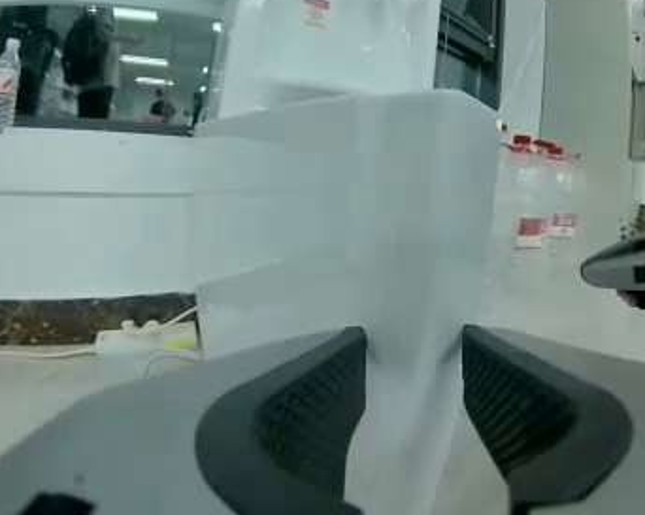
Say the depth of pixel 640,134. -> ~0.676m
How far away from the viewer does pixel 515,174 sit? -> ~0.677m
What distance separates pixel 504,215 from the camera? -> ~0.623m
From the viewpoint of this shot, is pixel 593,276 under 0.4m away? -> yes
